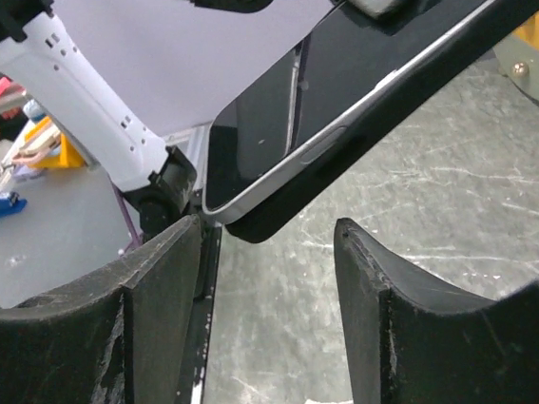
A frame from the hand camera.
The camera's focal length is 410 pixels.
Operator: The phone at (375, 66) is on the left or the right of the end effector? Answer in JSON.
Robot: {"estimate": "right"}
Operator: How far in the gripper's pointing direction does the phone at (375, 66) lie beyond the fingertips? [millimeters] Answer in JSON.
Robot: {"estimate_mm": 22}
